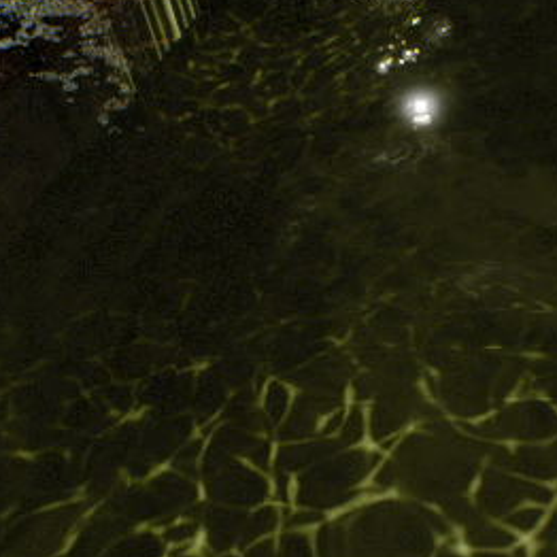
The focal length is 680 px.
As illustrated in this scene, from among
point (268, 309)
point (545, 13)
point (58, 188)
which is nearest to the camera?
point (268, 309)

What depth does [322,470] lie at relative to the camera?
19.2ft

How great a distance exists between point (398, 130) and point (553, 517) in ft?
22.1

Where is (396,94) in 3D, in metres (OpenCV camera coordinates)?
(1.79, -2.69, 11.11)

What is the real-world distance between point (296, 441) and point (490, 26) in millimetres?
7969

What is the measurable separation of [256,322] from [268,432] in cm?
168

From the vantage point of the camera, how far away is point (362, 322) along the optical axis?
7.19 m

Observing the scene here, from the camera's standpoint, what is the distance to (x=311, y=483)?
5.78 m

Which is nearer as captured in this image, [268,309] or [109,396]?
[109,396]

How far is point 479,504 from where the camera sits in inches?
206

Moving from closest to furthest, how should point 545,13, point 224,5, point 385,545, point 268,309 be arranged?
point 385,545, point 268,309, point 545,13, point 224,5

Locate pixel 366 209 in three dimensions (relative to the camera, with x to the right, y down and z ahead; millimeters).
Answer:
(1153, -827, 9289)

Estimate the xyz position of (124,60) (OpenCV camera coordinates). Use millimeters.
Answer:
(-2487, -3362, 11630)

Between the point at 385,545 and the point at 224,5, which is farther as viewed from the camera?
the point at 224,5

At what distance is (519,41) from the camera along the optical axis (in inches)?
430

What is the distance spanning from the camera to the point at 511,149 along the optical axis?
9512 mm

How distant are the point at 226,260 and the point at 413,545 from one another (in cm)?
468

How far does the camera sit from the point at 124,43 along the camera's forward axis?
11686 millimetres

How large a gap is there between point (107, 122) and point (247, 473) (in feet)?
22.3

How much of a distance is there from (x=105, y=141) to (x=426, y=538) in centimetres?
766

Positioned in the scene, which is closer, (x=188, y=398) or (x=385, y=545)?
(x=385, y=545)

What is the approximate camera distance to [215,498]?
582 cm

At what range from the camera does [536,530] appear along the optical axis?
4.92m
